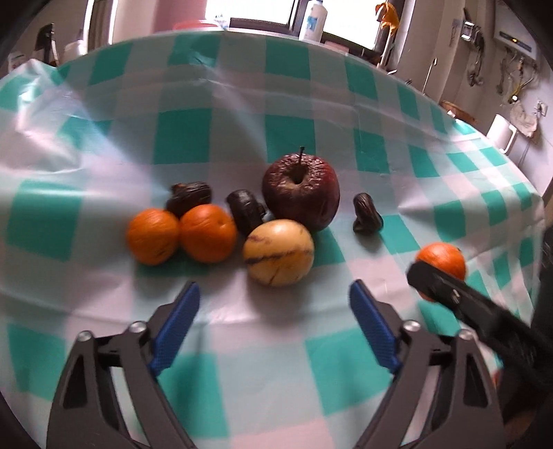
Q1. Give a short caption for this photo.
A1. Gripper above fruit on checked cloth

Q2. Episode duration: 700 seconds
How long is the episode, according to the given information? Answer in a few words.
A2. 700 seconds

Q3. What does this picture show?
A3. A robot gripper reaches over a green and white checked cloth with small orange fruits, dark shrivelled fruits, a dark red apple-like fruit and a pale striped fruit on it.

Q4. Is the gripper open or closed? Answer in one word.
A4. Open

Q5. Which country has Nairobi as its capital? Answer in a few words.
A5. Kenya

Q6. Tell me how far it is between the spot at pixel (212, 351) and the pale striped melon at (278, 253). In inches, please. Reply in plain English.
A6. About 2.9 inches apart.

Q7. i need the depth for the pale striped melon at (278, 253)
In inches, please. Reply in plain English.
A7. The depth is 5.0 inches.

